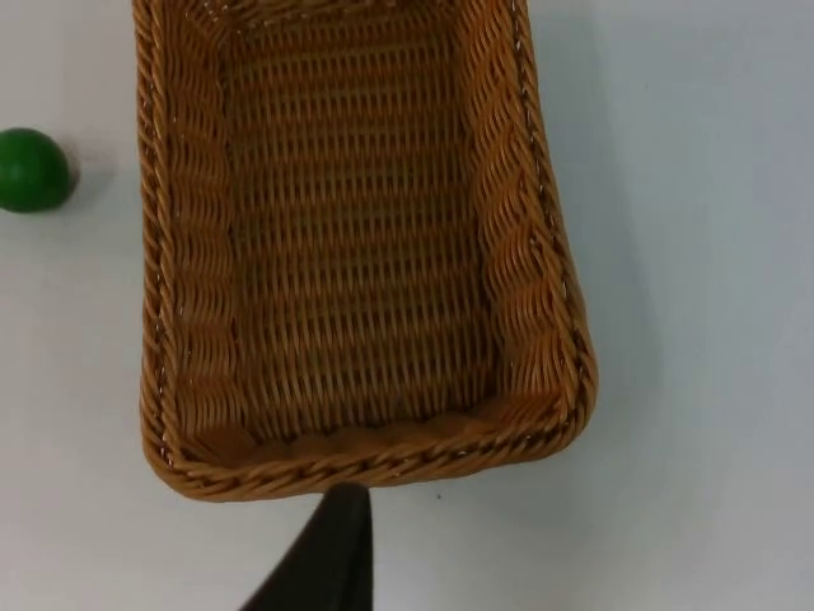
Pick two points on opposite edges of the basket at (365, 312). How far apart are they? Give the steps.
Actual span ≈ 18.6 cm
Opposite edges: (145, 250), (566, 244)
Span in pixels = √((566 − 145)² + (250 − 244)²) = 421 px
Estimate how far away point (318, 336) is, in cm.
40.1
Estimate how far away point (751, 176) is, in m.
0.427
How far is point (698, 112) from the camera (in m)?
0.440
